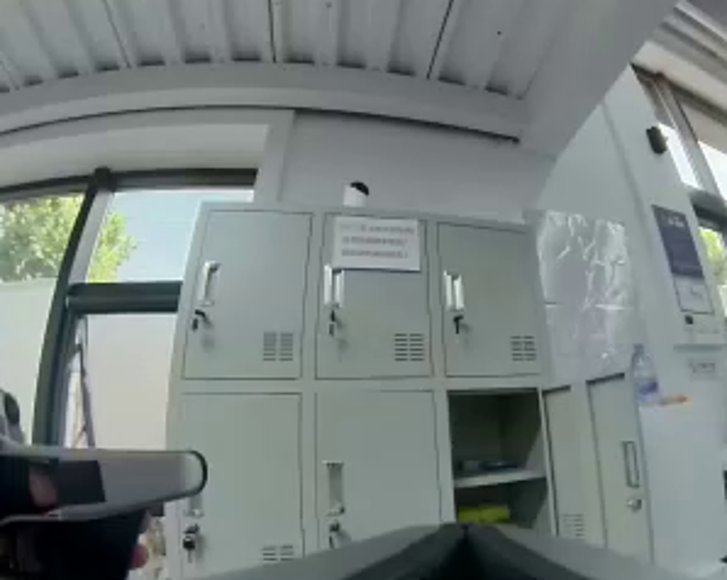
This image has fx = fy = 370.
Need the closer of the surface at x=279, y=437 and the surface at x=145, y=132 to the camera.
surface at x=279, y=437
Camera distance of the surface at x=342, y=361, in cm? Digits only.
82.1
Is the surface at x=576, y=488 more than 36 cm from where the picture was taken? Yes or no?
yes
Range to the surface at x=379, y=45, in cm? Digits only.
158.9
